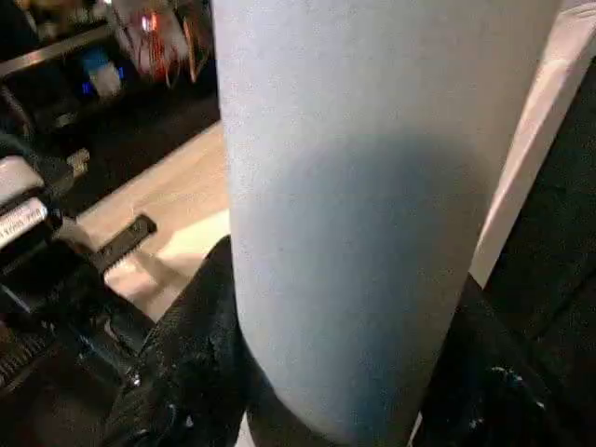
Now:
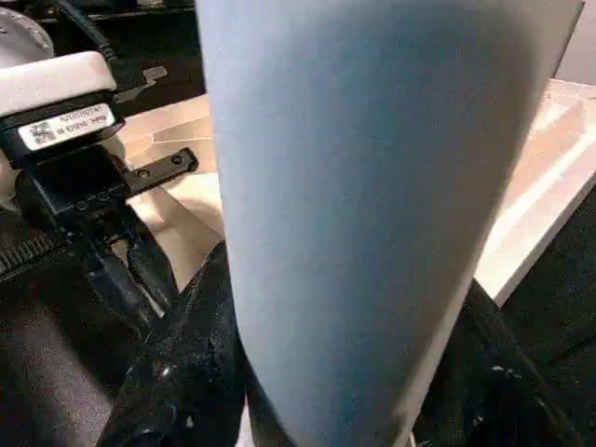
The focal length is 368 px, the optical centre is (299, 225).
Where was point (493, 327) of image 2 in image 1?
on the gripper
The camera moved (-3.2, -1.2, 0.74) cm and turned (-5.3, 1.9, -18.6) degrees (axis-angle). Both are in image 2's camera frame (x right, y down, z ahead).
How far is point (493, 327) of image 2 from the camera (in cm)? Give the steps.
Same point in image 1: it moves with the camera, so can't triangulate
Estimated depth ≈ 6.8 cm
